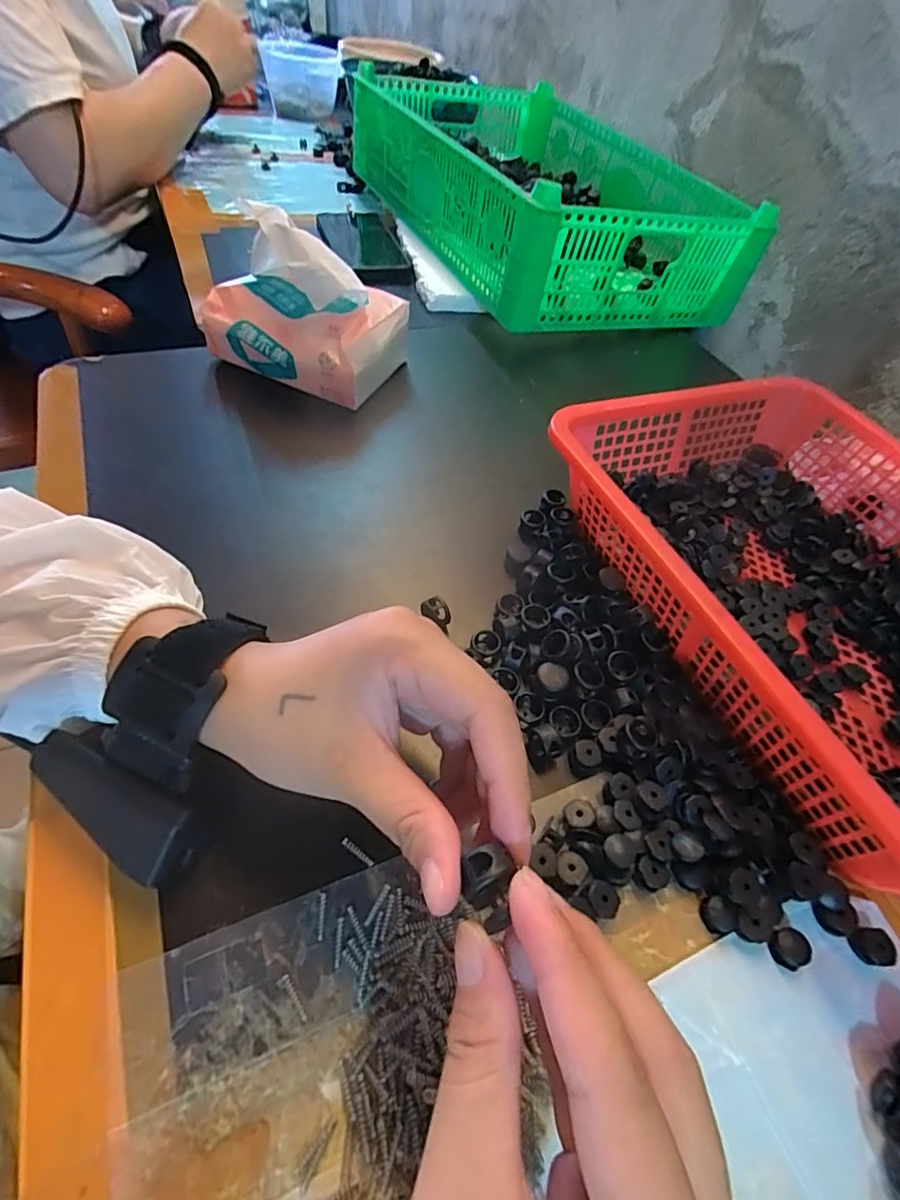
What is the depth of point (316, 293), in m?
0.37
